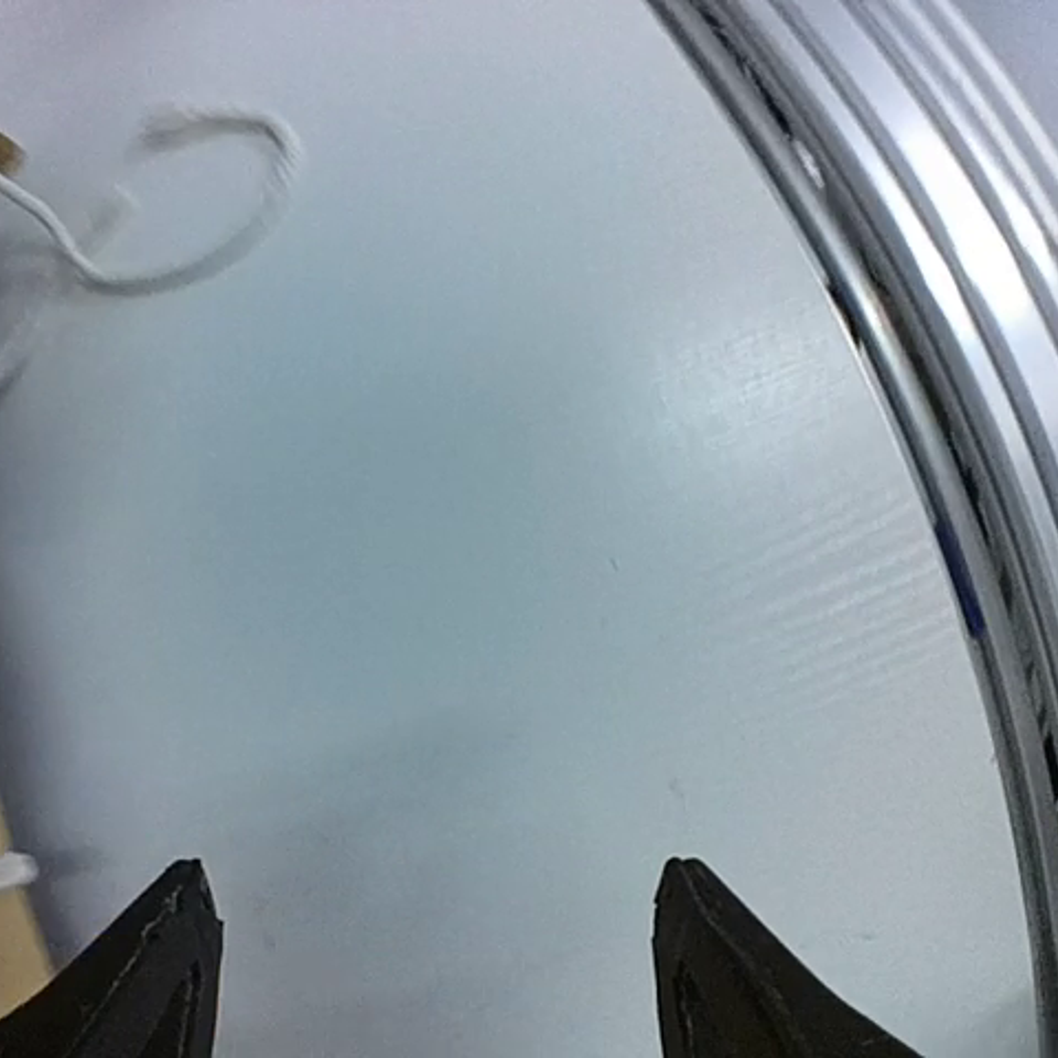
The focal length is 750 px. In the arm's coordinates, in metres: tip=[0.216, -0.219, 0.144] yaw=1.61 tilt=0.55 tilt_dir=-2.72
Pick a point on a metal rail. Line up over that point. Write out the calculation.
Metal rail: at (948, 397)
Going straight down, the gripper lands at: (541, 710)
Error right in the picture ≈ 0.141 m
Error up in the picture ≈ 0.101 m
Picture right, in the arm's axes = (cos(yaw), sin(yaw)) = (cos(1.61), sin(1.61)) = (-0.039, 0.999)
Picture up, in the arm's axes = (-sin(yaw), cos(yaw)) = (-0.999, -0.039)
Move = error right × picture right + error up × picture up = 0.141 × (-0.039, 0.999) + 0.101 × (-0.999, -0.039) = (-0.106, 0.137) m
Target = tip + move = (0.216, -0.219) + (-0.106, 0.137) = (0.110, -0.082) m
Distance to move = √((-0.106)² + 0.137²) = 0.173 m
Lined up before moving (within 0.02 m)? 0.173 ≥ 0.02, so no
